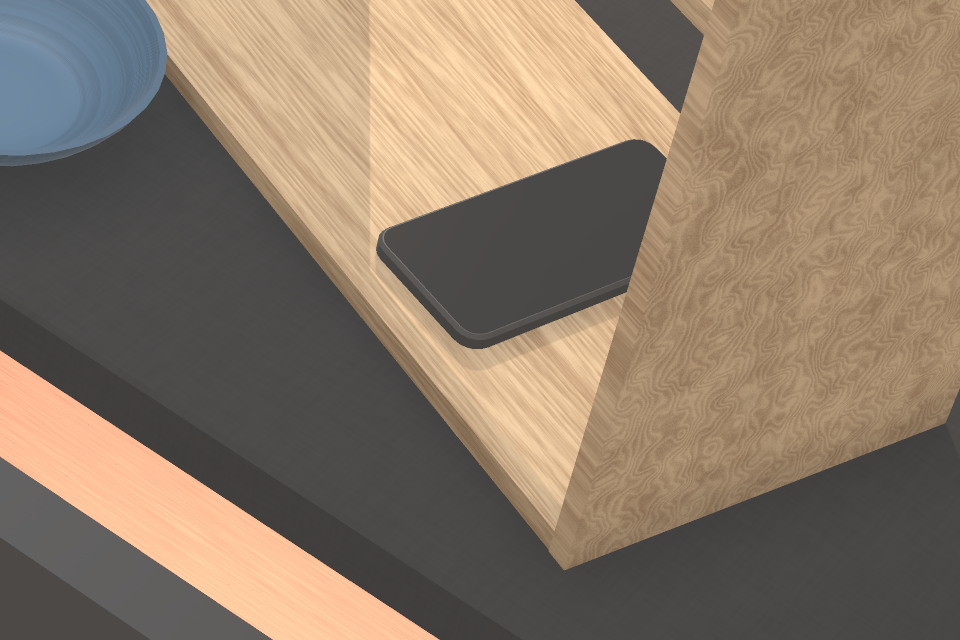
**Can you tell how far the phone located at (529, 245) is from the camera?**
132 centimetres.

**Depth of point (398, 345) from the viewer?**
128 centimetres.

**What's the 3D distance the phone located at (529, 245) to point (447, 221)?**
3 centimetres.

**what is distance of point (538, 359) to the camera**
129 centimetres.

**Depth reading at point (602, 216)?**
134 centimetres.

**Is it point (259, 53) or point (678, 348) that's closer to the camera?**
Point (678, 348).

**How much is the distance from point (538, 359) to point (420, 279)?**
6 centimetres.

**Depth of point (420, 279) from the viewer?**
129 centimetres.

